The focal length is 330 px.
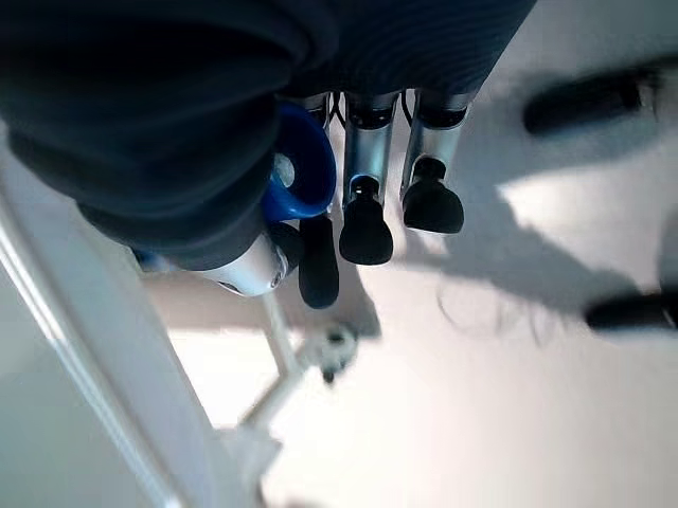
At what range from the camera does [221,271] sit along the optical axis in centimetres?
8.3

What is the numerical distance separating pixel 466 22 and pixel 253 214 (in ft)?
0.200

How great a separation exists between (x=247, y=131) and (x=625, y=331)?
2.237 ft

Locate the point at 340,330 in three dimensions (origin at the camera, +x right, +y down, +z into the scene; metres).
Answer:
(0.041, 0.135, 0.743)

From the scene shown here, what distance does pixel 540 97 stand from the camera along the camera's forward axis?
1.535 feet

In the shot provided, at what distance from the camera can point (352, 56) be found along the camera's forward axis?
79 mm

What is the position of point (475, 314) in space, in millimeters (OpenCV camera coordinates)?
(286, 84, 627)

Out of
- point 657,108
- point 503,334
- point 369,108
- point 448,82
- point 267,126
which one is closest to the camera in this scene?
point 267,126

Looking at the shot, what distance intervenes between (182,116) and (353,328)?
730 millimetres

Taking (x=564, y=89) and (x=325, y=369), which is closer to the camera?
(x=564, y=89)

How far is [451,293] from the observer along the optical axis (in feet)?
2.065

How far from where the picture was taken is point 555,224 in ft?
1.715

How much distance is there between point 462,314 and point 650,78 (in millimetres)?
424

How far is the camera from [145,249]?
62mm

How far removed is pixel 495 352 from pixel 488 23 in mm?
672

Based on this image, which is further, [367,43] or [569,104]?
[569,104]

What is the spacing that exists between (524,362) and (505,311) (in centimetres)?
10.8

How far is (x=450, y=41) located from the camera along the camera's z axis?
0.076 metres

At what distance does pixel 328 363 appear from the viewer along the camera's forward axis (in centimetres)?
71.3

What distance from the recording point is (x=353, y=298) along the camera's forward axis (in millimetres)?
722

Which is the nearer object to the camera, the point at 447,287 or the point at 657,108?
the point at 657,108

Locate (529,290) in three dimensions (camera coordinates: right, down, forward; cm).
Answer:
(35.4, 3.5, 57.3)

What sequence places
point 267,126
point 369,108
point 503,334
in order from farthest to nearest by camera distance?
point 503,334 → point 369,108 → point 267,126
